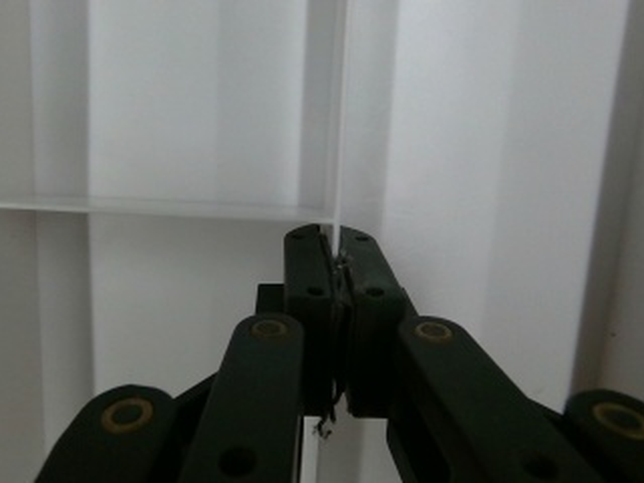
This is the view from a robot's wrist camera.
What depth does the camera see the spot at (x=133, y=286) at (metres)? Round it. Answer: 0.17 m.
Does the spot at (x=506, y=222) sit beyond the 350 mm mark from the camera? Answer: No.
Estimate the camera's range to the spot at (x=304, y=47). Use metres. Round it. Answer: 0.17 m.
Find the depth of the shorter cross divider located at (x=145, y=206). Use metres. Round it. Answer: 0.16 m.
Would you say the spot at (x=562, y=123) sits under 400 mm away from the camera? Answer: Yes.
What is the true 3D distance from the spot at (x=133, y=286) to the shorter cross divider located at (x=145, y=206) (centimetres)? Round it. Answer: 4 cm.
